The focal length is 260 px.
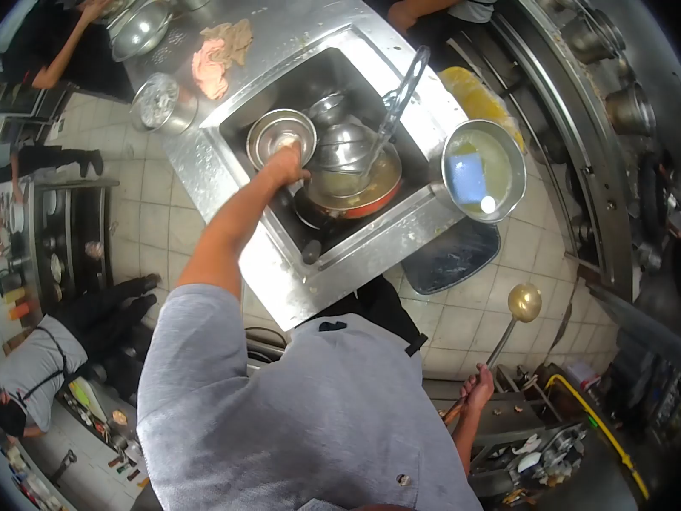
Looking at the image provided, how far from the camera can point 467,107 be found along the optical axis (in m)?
0.77

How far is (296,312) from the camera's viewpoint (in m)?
0.61

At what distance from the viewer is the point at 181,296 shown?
235mm

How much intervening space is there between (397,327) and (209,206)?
1.859ft

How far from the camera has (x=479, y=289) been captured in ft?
4.84

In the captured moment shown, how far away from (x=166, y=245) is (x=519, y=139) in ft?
6.71

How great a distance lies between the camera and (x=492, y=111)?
2.373 ft

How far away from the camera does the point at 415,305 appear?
4.950 ft

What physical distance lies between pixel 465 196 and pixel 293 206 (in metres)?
0.48

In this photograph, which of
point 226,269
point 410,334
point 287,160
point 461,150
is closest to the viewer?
point 226,269

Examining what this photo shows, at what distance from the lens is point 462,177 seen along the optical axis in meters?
0.47

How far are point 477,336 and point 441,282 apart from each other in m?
0.95

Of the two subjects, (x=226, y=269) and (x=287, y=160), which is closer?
(x=226, y=269)

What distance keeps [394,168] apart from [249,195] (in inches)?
19.27

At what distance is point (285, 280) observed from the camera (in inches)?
23.35

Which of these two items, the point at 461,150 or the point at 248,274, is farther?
the point at 248,274

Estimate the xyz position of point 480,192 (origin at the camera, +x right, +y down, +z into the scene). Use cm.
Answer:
(28.8, -12.7, 47.2)

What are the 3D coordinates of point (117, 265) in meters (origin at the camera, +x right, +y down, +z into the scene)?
(-1.790, 0.085, 1.540)

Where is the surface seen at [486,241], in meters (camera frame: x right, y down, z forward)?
(0.624, -0.057, 0.995)

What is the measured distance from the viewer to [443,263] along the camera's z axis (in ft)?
3.48

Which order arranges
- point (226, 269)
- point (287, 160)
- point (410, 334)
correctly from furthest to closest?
point (410, 334) > point (287, 160) > point (226, 269)

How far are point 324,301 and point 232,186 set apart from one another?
34.4cm
